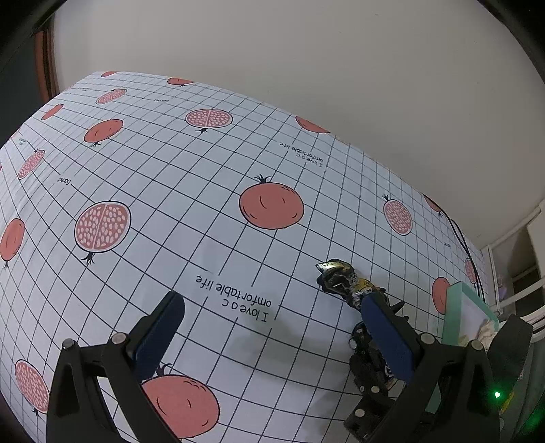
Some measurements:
farther of pixel (199, 376) and pixel (394, 349): pixel (199, 376)
camera range to pixel (100, 249) (cm): 14.8
pixel (205, 199) depth (cm): 20.3
range pixel (205, 199) to pixel (405, 174) (cm): 43.3
pixel (317, 359) to pixel (199, 376) straight line (cm): 10.0
sensor-to-pixel (225, 294) distance (cm): 16.5
depth of pixel (317, 359) (cm): 15.7
